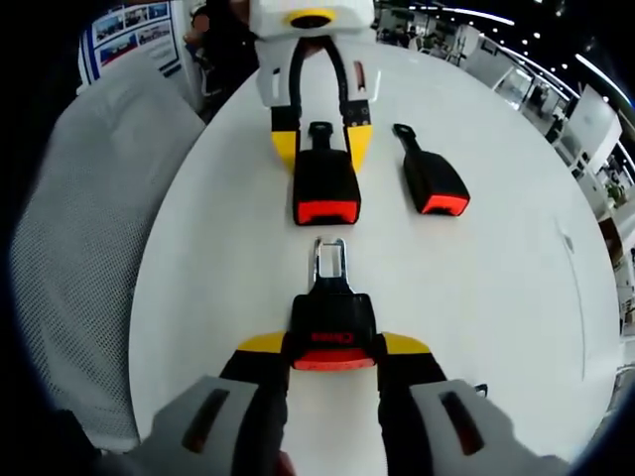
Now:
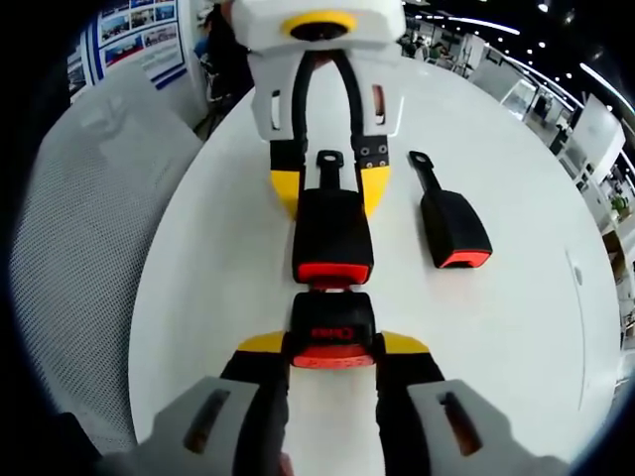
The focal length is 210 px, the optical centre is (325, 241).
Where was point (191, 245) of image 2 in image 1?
[199, 204]
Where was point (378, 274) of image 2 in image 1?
[365, 221]
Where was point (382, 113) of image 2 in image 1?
[363, 84]
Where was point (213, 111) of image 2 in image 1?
[206, 107]
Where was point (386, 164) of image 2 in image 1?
[368, 123]
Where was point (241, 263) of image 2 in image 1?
[244, 213]
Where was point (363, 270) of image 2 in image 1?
[353, 207]
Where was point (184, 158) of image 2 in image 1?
[189, 137]
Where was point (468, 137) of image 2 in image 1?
[453, 115]
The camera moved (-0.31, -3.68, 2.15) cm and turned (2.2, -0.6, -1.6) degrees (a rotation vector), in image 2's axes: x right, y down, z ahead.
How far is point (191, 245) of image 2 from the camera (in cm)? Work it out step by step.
In image 1: (199, 204)
Lens distortion: too large to triangulate
Depth ≈ 16.0 cm
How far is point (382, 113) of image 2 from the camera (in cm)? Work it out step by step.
In image 1: (363, 84)
Lens distortion: too large to triangulate
Depth ≈ 11.3 cm
